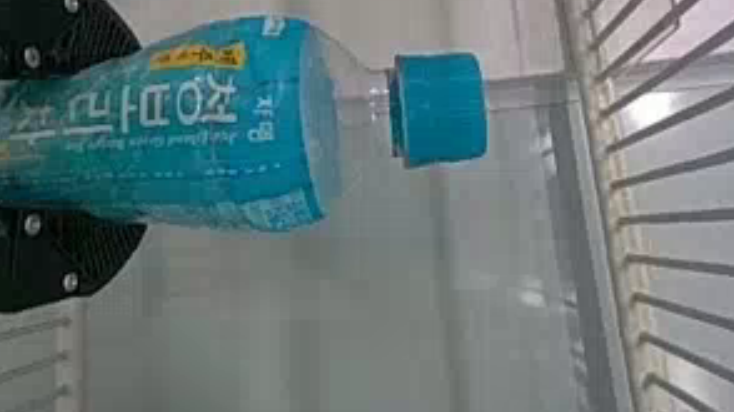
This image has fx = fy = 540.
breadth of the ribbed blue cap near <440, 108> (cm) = 2.3
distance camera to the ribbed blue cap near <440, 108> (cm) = 12.9
